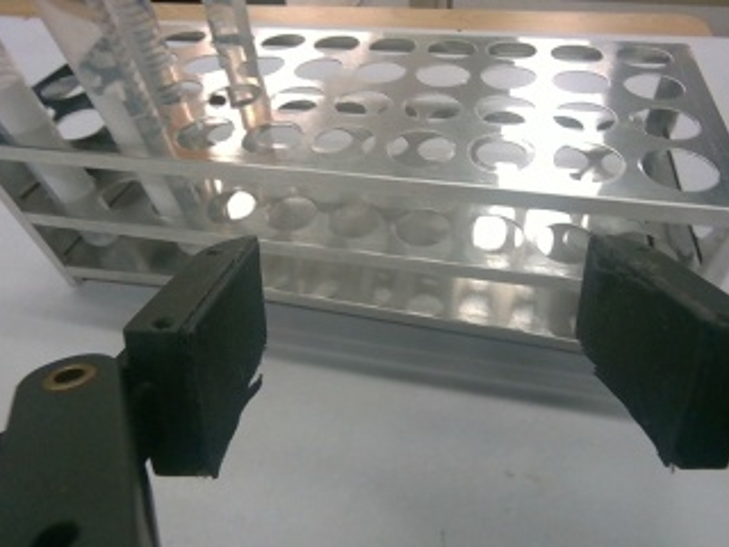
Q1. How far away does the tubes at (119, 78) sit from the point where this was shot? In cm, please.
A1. 15.2cm

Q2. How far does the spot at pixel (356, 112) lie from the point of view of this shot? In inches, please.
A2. 6.3in

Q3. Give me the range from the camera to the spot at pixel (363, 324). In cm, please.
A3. 19.4cm

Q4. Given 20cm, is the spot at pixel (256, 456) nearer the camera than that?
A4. yep

